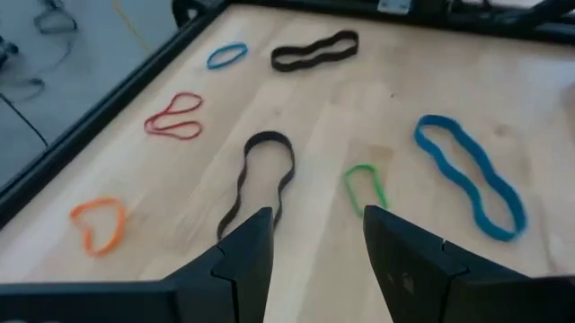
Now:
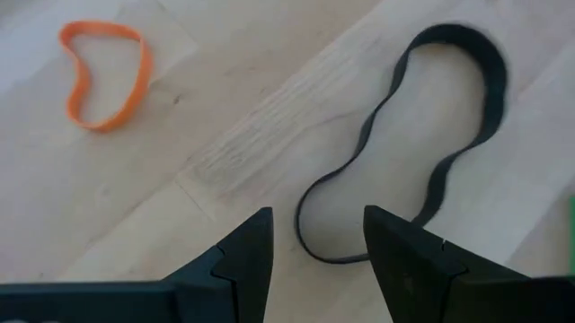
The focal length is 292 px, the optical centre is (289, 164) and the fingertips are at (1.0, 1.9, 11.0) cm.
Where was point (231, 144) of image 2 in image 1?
[178, 227]
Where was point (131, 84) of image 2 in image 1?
[116, 223]
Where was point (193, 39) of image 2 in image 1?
[144, 189]
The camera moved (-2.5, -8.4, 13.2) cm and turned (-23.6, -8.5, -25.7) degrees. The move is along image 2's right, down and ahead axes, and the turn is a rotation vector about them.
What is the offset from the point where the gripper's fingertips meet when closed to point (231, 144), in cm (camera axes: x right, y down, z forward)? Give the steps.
Match in image 1: (178, 227)
Lens distortion: small
With the camera's turn undone = (178, 227) rotated by (23.6, 8.5, 25.7) degrees = (233, 64)
Shift in y = 64 - 144 = -80 px
Pixels from centre = 64 - 164 = -100 px
Depth = (focal length · move down - pixels from centre · move ahead) / shift = (292 · (-8.4) - (-100) · 13.2) / (-80) = (-2452.8 - (-1320)) / (-80) = -1132.8 / (-80) = 14.2 cm
Right of the camera = (x - centre x) · depth / focal length = (231 - 289) · 14.2 / 292 = -2.8 cm
Down from the camera = (y - centre y) · depth / focal length = (144 - 164) · 14.2 / 292 = -1.0 cm
Offset = (right, down, depth) - fingertips = (-2.8, -1.0, 14.2) - (1.0, 1.9, 11.0) = (-3.8, -2.9, 3.2) cm
Between the fingers? no
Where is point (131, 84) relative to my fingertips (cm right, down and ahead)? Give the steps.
Match in image 1: (116, 223)
Lens distortion: small
With the camera's turn undone = (116, 223) rotated by (23.6, 8.5, 25.7) degrees = (181, 34)
Shift in x = 181 - 131 = 50 px
Pixels from centre = 181 - 289 = -108 px
Depth = (focal length · move right - pixels from centre · move ahead) / shift = (292 · (-2.5) - (-108) · 13.2) / 50 = (-730 - (-1425.6)) / 50 = 695.6 / 50 = 13.9 cm
Right of the camera = (x - centre x) · depth / focal length = (131 - 289) · 13.9 / 292 = -7.5 cm
Down from the camera = (y - centre y) · depth / focal length = (84 - 164) · 13.9 / 292 = -3.8 cm
Offset = (right, down, depth) - fingertips = (-7.5, -3.8, 13.9) - (1.0, 1.9, 11.0) = (-8.5, -5.7, 2.9) cm
Between the fingers? no
